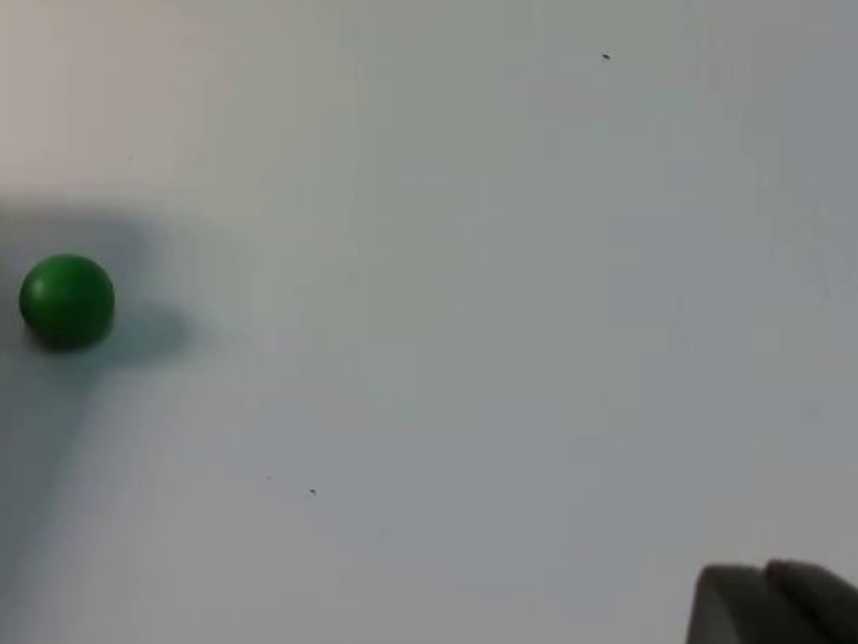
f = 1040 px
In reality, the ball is 0.043 metres wide.
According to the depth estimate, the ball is 0.480 metres from the camera.
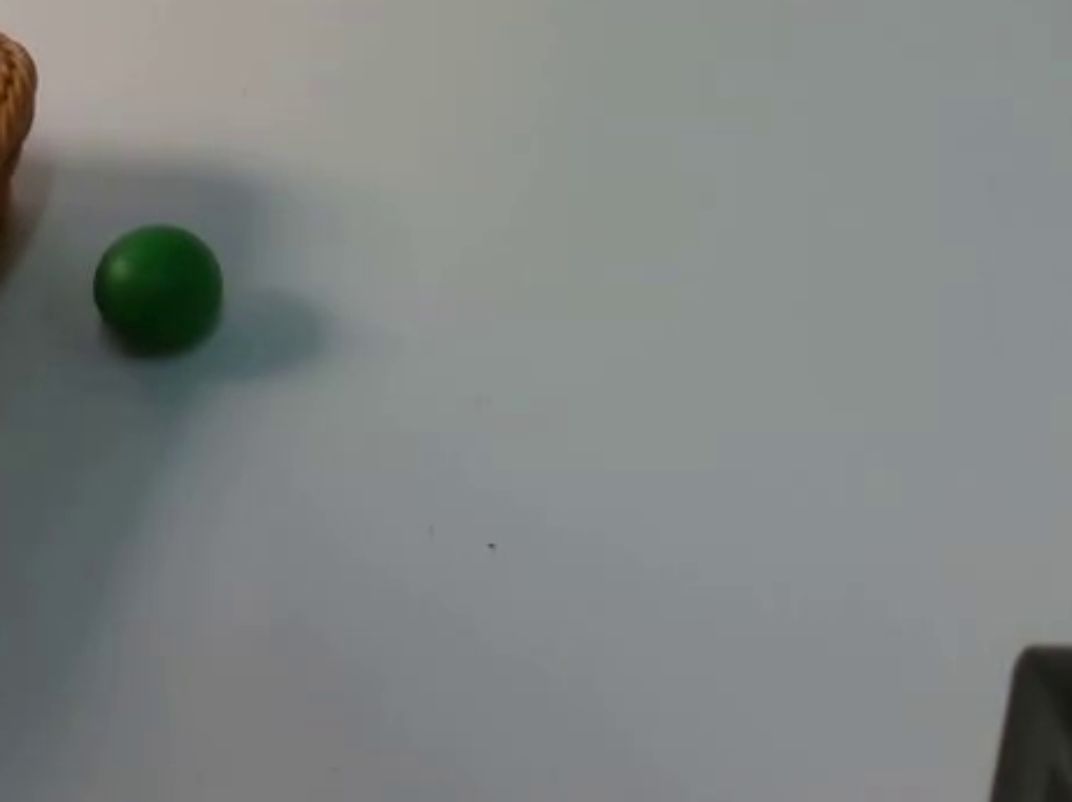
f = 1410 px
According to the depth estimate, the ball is 0.480 metres from the camera.
